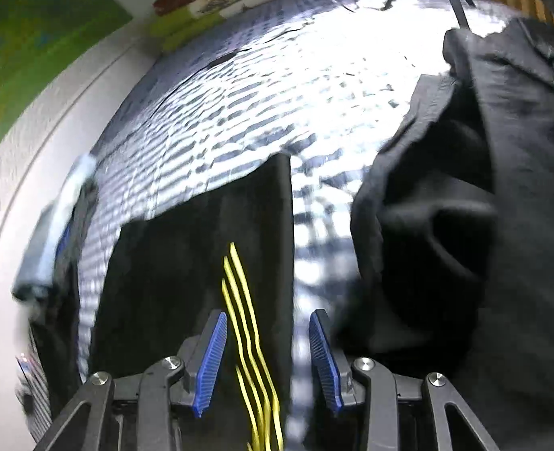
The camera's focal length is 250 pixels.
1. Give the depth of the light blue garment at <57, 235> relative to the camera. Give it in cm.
29.2 cm
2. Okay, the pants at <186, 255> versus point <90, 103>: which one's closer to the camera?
The pants at <186, 255>
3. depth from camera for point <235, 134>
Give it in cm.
22.7 cm
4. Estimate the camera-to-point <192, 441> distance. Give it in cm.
10.5 cm
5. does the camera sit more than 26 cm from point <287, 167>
No
